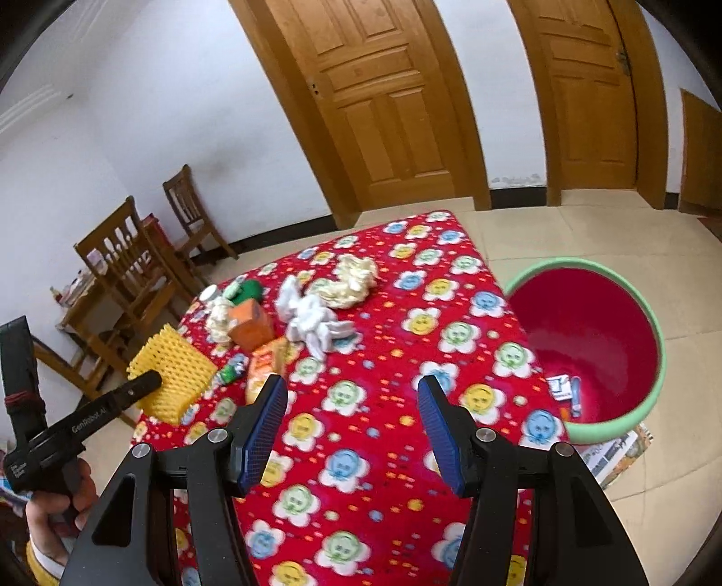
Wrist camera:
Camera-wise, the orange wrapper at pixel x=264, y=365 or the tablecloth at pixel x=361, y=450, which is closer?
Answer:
It looks like the tablecloth is nearer.
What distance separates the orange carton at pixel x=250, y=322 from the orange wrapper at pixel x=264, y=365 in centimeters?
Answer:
Close to 5.9 centimeters.
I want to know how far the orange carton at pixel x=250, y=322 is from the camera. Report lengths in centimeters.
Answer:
The depth is 32.1 centimeters.
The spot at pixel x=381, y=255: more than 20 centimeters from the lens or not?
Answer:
Yep
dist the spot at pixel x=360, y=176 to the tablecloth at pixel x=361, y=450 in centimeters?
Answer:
About 177.2 centimeters.
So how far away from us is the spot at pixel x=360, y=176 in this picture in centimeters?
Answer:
Roughly 168.6 centimeters from the viewpoint.
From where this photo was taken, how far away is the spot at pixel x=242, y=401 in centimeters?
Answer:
Close to 29.6 centimeters.
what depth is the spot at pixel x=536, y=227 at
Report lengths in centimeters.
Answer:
The spot at pixel x=536, y=227 sits about 115.4 centimeters away.
